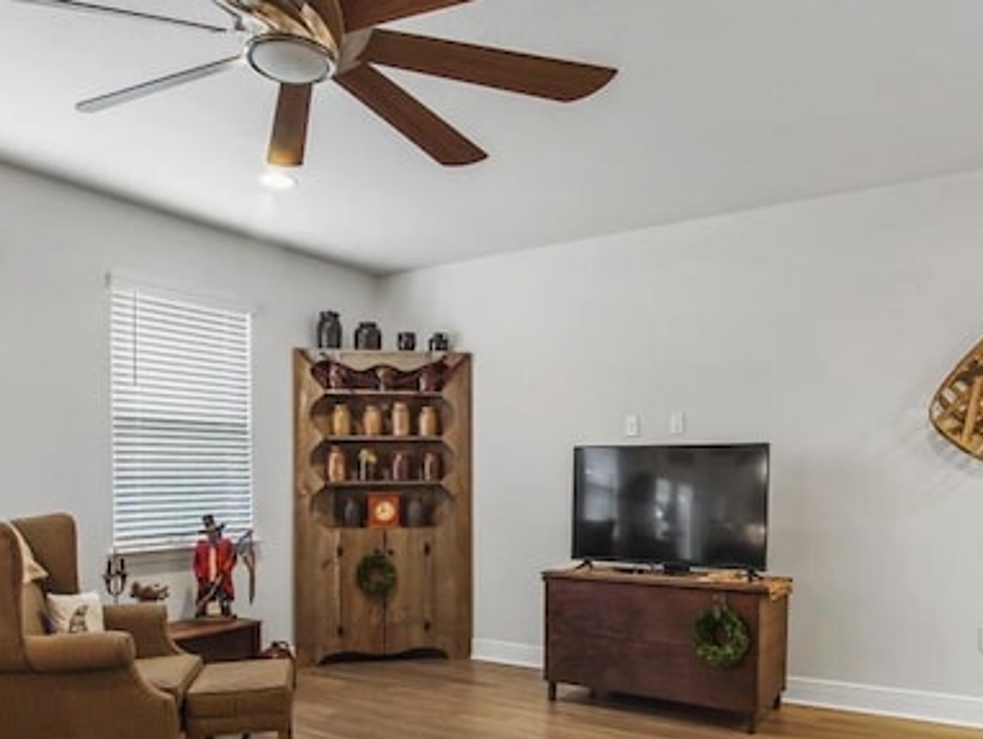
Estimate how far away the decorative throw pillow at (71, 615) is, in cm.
317.8
